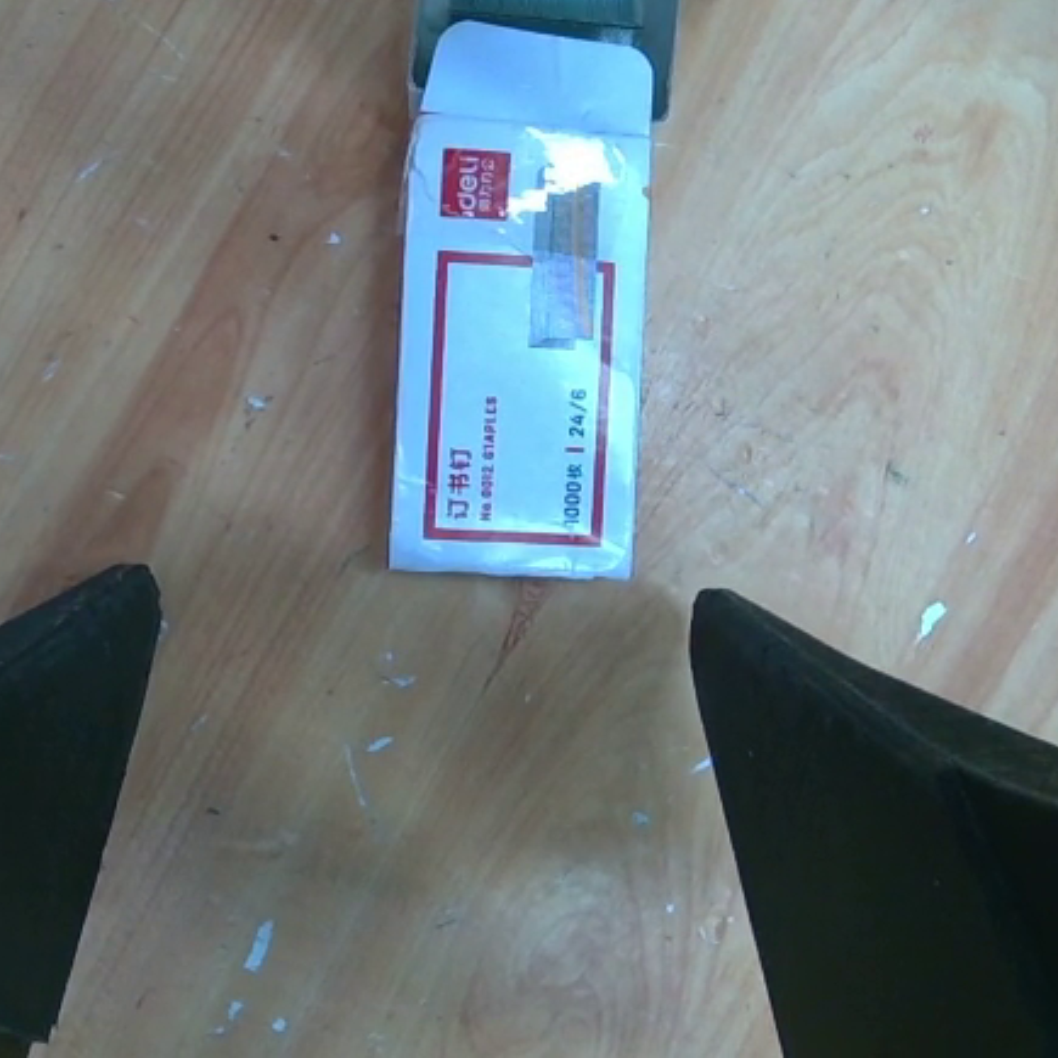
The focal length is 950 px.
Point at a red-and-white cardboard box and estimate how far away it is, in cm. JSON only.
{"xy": [531, 156], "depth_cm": 14.1}
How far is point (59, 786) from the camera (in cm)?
11.4
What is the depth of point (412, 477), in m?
0.14
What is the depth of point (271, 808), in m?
0.15
